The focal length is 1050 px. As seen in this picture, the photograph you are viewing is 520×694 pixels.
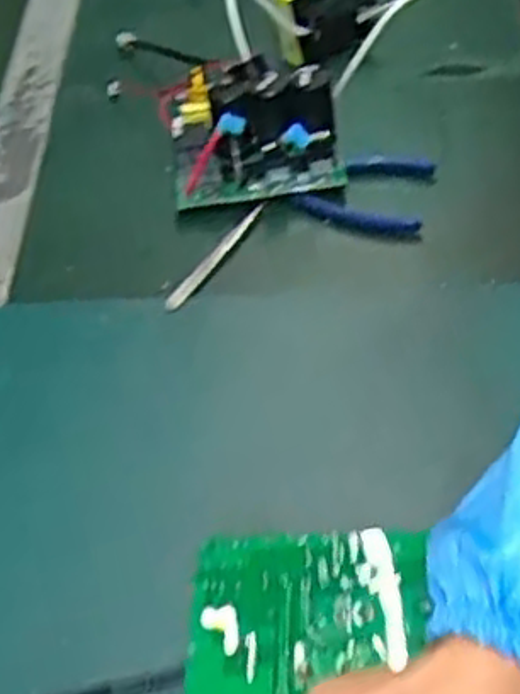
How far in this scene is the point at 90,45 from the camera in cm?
87.4

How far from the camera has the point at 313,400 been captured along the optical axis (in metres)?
0.692

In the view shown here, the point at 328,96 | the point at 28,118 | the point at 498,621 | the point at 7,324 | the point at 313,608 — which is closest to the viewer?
the point at 498,621

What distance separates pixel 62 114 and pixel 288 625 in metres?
0.483

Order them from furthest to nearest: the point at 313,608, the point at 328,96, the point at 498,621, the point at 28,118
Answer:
the point at 28,118 → the point at 328,96 → the point at 313,608 → the point at 498,621

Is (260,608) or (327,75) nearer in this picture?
(260,608)

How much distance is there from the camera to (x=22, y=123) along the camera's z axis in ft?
2.766

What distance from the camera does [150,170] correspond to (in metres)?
0.767

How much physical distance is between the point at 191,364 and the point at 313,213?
141 millimetres

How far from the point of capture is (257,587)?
491 millimetres

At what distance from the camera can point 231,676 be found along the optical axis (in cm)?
46.0

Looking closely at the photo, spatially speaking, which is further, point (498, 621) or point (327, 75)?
point (327, 75)

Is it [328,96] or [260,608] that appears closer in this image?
[260,608]

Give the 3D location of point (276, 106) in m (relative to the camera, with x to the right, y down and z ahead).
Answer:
(0.011, -0.168, 0.736)

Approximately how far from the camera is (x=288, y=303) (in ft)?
2.252

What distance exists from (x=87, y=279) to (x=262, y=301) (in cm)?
13.7

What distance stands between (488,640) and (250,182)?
0.434 meters

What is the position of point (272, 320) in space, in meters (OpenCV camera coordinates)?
(0.008, -0.017, 0.684)

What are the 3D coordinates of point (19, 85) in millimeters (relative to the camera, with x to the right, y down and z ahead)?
(-199, -215, 874)

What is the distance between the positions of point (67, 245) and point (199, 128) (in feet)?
0.440

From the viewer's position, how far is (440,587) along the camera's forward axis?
388 millimetres

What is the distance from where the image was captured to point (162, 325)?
677 mm

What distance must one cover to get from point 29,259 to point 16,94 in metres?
0.209
